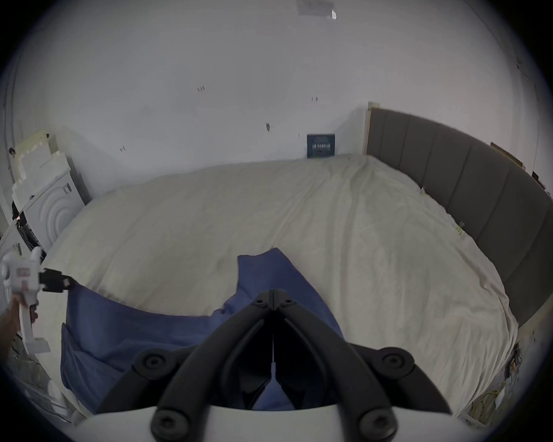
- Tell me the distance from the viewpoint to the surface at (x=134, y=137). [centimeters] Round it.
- ~75 centimeters
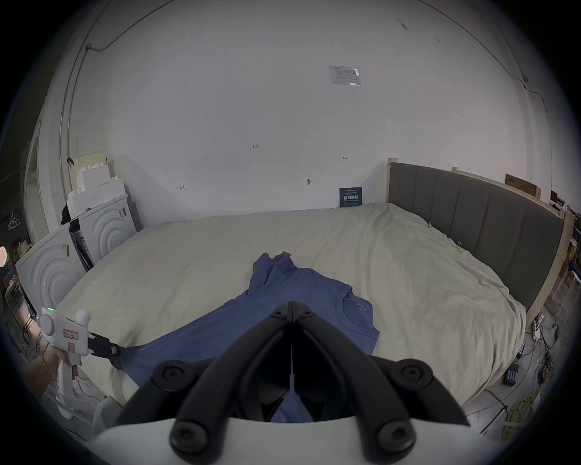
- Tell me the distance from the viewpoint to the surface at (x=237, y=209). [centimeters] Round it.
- ~124 centimeters
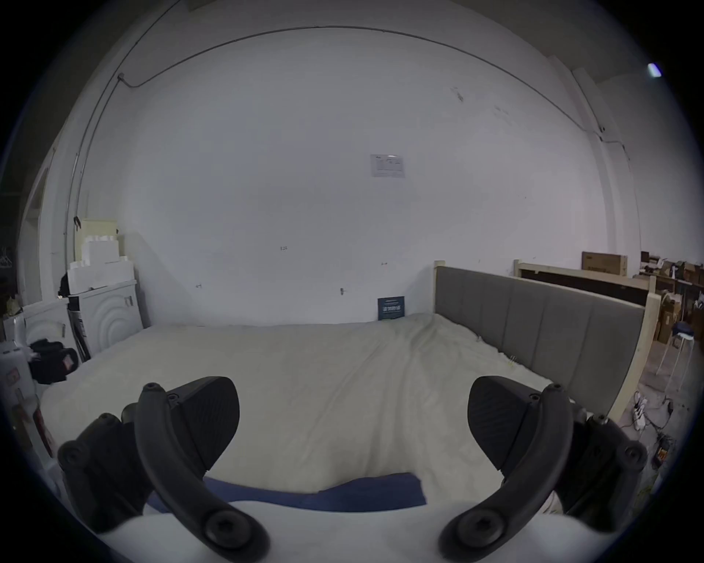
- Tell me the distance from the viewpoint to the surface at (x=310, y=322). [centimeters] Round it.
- ~128 centimeters
